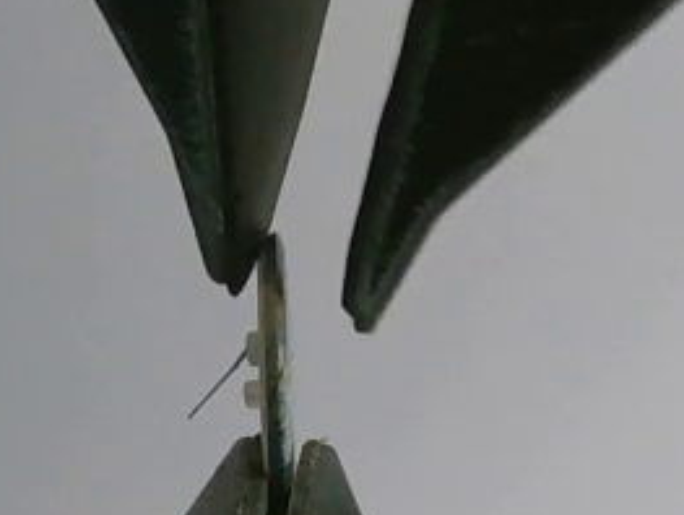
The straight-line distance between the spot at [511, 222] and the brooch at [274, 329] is 0.53 m.
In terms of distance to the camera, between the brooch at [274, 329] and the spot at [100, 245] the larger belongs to the spot at [100, 245].
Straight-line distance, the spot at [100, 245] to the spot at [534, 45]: 0.55 m.
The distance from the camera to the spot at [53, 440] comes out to 0.67 m.
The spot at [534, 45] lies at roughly 0.09 m from the camera.
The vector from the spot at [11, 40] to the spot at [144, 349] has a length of 0.21 m.
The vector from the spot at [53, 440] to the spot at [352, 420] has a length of 0.20 m.
